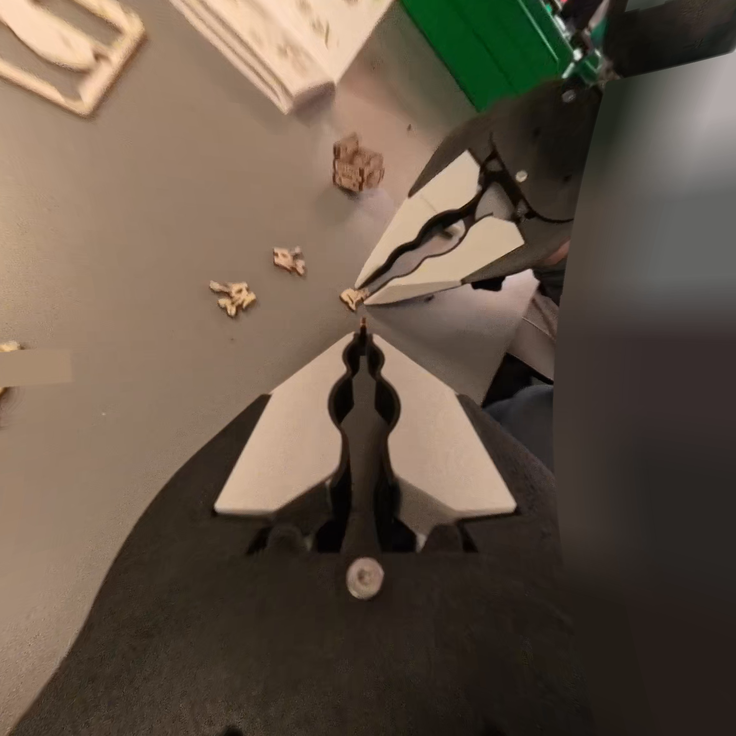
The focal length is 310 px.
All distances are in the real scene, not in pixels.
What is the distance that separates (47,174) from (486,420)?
0.207 metres

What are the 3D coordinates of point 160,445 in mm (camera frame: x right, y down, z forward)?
(-86, 32, 128)

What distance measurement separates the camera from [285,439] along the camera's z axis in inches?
3.16

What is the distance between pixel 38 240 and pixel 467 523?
0.617 ft

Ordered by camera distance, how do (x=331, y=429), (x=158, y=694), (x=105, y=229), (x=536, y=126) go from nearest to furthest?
(x=158, y=694), (x=331, y=429), (x=105, y=229), (x=536, y=126)

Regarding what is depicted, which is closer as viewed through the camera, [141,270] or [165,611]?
[165,611]

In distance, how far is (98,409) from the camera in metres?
0.121

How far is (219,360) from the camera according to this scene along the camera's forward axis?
152mm

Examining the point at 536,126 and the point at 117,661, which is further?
the point at 536,126

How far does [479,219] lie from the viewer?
0.599ft

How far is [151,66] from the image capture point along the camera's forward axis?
0.601 ft

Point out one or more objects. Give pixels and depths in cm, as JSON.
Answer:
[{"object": "punched wooden sheet", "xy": [69, 51], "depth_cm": 15.6}]

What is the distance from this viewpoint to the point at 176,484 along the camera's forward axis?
0.226ft

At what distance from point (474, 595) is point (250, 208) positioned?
0.214m

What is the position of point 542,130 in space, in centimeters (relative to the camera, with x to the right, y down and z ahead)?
(9.4, -12.8, 16.7)

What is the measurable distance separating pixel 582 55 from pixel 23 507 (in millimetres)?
1312

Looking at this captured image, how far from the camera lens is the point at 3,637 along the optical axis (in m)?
0.092

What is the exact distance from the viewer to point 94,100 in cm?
15.5
